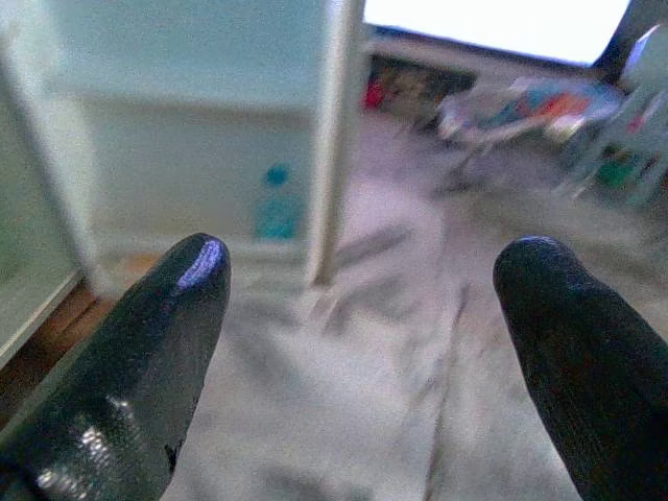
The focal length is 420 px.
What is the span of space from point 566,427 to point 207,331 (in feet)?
0.24

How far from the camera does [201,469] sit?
782 mm

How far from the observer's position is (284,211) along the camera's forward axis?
65.4 cm

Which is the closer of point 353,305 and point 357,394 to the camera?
point 357,394

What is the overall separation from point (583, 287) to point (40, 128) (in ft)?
2.22

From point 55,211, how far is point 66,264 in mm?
98

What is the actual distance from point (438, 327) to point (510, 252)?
1.05 metres

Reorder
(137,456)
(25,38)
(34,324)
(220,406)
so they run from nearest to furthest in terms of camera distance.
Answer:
(137,456)
(25,38)
(34,324)
(220,406)

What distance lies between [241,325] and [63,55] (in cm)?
66.0

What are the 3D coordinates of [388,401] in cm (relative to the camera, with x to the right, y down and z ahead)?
(12.1, 34.1, 92.9)

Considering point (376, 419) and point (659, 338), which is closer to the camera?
point (659, 338)

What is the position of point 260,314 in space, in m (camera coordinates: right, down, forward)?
(-0.183, 0.170, 1.055)

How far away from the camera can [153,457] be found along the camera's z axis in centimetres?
6.7

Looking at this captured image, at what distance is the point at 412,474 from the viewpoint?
0.82 meters

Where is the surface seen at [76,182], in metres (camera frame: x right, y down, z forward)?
(-0.393, -0.098, 0.644)

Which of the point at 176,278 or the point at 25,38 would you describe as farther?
the point at 25,38

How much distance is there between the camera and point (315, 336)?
1029 mm

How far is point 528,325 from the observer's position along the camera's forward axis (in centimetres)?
8.8

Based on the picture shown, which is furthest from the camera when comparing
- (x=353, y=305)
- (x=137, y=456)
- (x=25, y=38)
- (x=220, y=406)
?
(x=353, y=305)

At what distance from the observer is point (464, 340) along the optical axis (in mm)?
1076

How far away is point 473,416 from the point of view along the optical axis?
36.44 inches

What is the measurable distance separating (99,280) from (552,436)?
804 mm

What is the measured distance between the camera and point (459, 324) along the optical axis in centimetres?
111.6
